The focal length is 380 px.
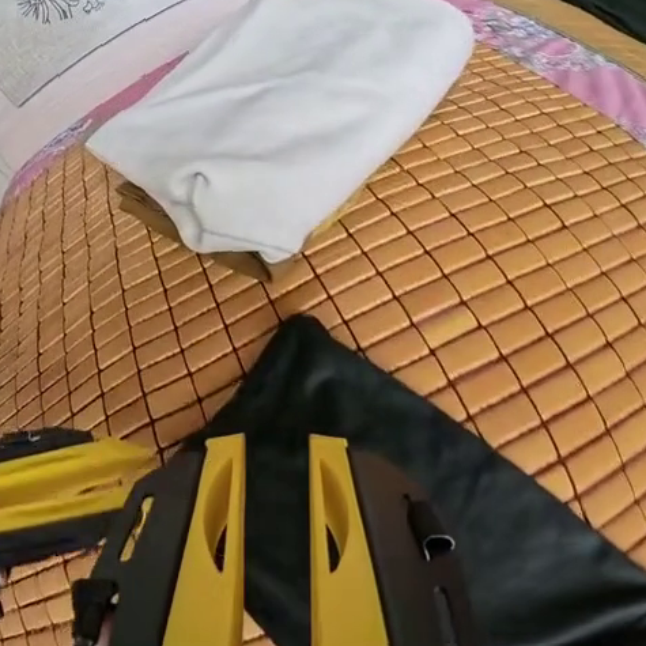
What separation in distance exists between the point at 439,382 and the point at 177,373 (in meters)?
0.17

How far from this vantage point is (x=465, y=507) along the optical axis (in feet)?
0.58

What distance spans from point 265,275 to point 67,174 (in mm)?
446

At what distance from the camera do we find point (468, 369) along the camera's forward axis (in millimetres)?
214

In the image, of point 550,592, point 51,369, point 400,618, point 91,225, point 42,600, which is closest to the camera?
point 400,618

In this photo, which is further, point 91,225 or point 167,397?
point 91,225

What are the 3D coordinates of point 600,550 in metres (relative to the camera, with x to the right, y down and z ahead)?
(0.156, 0.107, 0.150)

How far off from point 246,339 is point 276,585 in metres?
0.16

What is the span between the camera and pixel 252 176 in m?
0.22

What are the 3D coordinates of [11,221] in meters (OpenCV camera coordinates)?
(-0.481, -0.202, 0.489)

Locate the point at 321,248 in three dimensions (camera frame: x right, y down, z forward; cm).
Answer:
(-0.1, -5.4, 28.0)

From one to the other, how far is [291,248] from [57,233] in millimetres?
351

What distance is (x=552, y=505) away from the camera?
0.551ft

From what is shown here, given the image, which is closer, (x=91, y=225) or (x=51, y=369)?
(x=51, y=369)

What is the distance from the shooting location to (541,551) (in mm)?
157

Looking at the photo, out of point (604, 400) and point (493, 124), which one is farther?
point (493, 124)

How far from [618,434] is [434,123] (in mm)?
294

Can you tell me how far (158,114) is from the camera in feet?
0.92

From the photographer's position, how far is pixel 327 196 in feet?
0.78

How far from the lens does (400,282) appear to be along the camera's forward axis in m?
0.25

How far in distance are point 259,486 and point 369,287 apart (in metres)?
0.14

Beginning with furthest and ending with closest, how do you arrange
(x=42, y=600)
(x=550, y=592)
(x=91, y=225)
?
(x=91, y=225)
(x=42, y=600)
(x=550, y=592)

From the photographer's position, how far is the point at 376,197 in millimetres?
297
